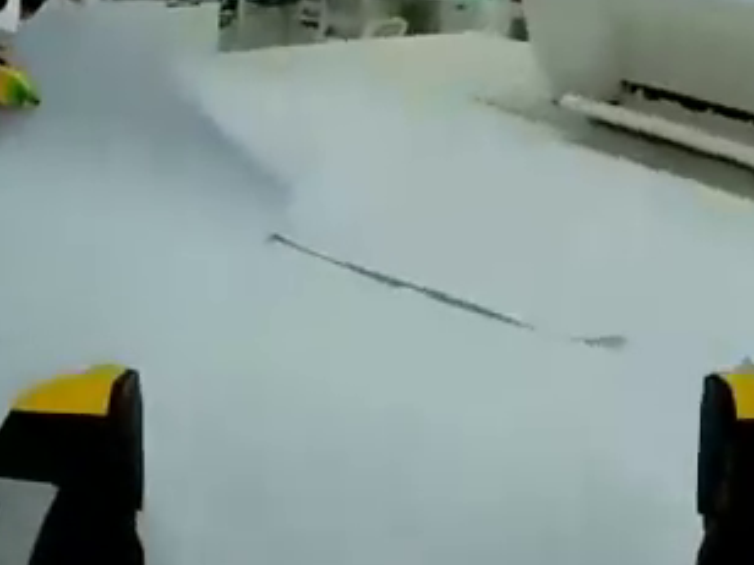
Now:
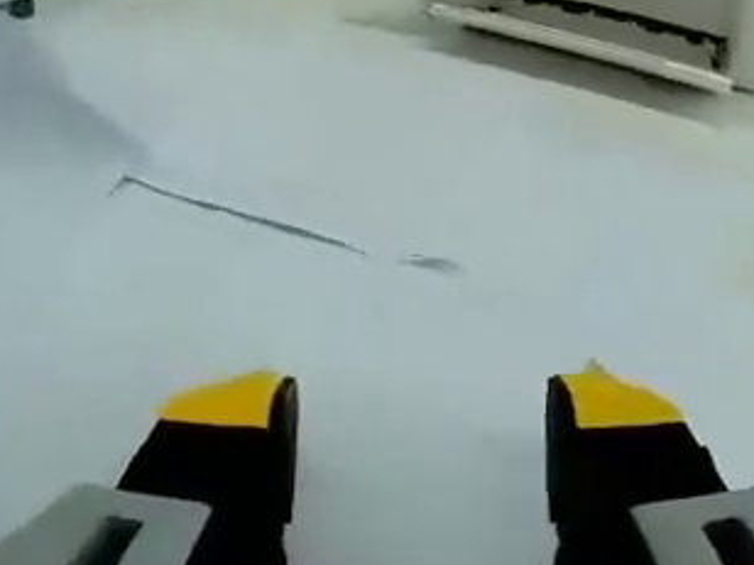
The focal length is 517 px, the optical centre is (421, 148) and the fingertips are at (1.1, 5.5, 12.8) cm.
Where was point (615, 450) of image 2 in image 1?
out of view
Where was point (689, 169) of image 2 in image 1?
out of view
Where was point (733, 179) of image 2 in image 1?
out of view
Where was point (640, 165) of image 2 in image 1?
out of view
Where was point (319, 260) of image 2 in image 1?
[480, 330]
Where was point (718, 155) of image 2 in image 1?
out of view
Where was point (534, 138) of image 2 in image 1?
[665, 227]
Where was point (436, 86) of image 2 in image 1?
[570, 174]
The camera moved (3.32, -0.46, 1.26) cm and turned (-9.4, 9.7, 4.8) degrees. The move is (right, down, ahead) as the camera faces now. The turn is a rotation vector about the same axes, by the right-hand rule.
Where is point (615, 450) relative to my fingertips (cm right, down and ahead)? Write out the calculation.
Same point in image 1: out of view, so can't triangulate
Depth ≈ 7.5 cm
Right of the camera ≈ 3.4 cm
Down from the camera ≈ 5.3 cm
From the fingertips = (right, down, depth) - fingertips = (3.4, 5.3, 7.5) - (1.1, 5.5, 12.8) = (2.3, -0.2, -5.3) cm
Between the fingers? no
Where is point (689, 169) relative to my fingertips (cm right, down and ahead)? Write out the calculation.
Same point in image 1: out of view, so can't triangulate
Depth ≈ 26.9 cm
Right of the camera ≈ 15.4 cm
Down from the camera ≈ 1.2 cm
From the fingertips = (right, down, depth) - fingertips = (15.4, 1.2, 26.9) - (1.1, 5.5, 12.8) = (14.3, -4.3, 14.1) cm
Between the fingers? no
